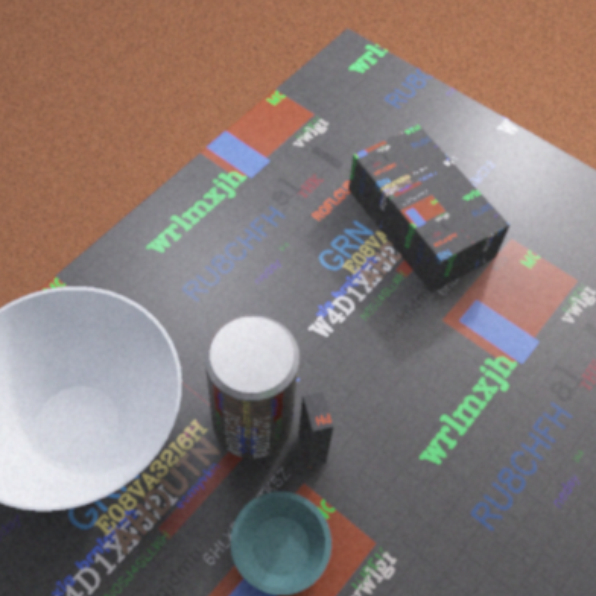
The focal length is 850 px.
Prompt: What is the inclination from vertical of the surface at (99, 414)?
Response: 90 degrees

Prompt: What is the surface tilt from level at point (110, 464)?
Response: 47 degrees

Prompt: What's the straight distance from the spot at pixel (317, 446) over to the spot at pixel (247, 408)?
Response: 77 millimetres

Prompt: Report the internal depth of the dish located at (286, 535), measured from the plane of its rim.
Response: 12 millimetres

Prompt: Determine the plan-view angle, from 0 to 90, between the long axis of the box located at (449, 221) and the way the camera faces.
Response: 36 degrees

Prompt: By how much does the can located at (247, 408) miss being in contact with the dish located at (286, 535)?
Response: 32 millimetres

